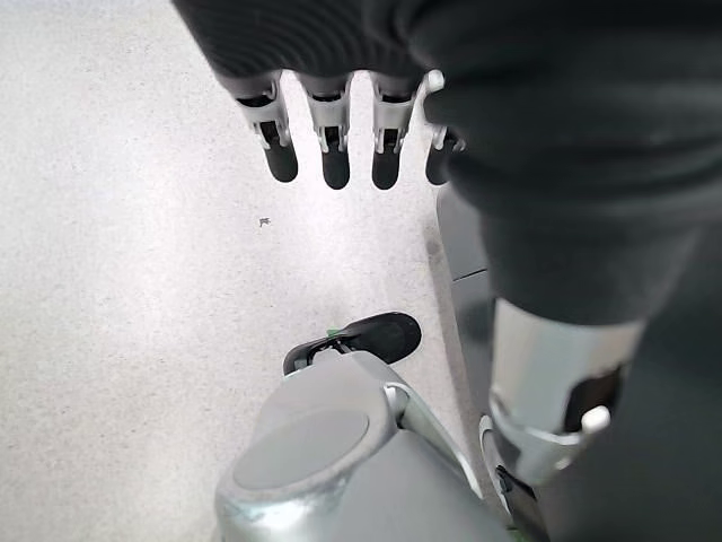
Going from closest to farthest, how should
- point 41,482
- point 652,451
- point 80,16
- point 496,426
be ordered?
1. point 496,426
2. point 652,451
3. point 41,482
4. point 80,16

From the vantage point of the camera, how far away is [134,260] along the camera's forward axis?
50.5 cm

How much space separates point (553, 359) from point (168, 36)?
0.733 meters

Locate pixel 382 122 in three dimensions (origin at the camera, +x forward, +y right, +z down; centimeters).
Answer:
(16.4, 0.6, -7.8)

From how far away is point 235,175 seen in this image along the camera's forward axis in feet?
1.777

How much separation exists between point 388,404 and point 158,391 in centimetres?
43.8

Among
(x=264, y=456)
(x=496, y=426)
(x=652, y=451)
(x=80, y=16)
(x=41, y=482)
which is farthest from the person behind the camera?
(x=80, y=16)

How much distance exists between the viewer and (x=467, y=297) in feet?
1.432

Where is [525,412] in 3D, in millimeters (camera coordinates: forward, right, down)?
(101, 44, 35)

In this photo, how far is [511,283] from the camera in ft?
0.242

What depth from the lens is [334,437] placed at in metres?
0.144

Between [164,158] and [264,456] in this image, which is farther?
[164,158]

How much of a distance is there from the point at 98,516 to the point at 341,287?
1.394 feet

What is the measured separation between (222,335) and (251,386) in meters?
0.082

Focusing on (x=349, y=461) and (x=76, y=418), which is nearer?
(x=349, y=461)

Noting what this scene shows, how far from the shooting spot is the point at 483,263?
38.1 cm

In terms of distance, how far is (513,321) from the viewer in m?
0.081

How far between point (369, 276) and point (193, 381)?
0.935 ft

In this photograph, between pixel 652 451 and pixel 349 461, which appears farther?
pixel 652 451

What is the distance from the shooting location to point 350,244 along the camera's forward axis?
0.540 metres

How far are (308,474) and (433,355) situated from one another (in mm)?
411

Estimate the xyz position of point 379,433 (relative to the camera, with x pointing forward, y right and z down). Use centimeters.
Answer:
(13.7, 0.4, 5.5)

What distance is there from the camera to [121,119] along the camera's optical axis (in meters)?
0.532
